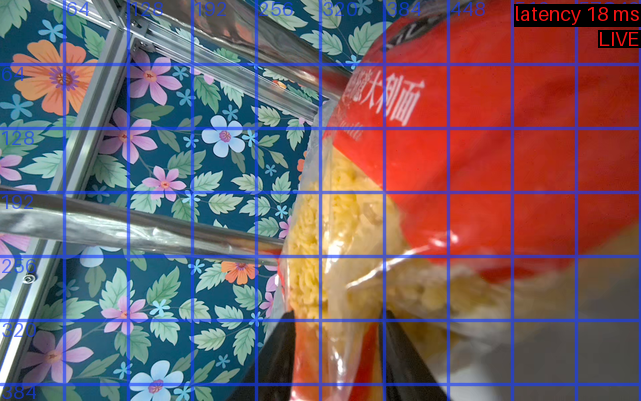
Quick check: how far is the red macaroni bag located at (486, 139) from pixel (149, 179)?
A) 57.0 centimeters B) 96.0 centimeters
A
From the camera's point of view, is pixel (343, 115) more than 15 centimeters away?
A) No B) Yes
A
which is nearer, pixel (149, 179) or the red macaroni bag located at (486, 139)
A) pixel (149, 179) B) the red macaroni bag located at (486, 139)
B
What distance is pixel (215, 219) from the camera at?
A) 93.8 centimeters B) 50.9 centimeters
B
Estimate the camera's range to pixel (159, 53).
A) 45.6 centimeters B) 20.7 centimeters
A
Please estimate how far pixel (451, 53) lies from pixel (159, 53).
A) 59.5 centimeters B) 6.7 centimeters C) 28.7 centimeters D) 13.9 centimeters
A
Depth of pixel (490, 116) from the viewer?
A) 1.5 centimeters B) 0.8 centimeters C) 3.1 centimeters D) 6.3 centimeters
D
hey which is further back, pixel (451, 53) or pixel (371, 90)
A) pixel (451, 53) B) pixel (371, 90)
B
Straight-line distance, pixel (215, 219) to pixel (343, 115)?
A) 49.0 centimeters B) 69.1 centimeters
A
